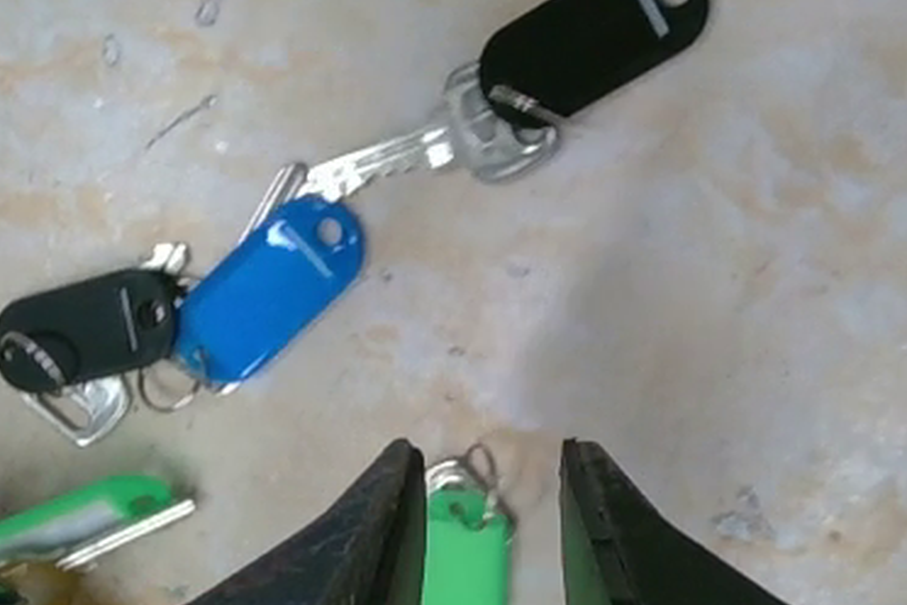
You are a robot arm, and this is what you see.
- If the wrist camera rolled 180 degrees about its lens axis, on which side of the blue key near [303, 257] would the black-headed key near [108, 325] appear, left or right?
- Right
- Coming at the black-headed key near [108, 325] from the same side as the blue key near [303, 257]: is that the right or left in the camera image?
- Right
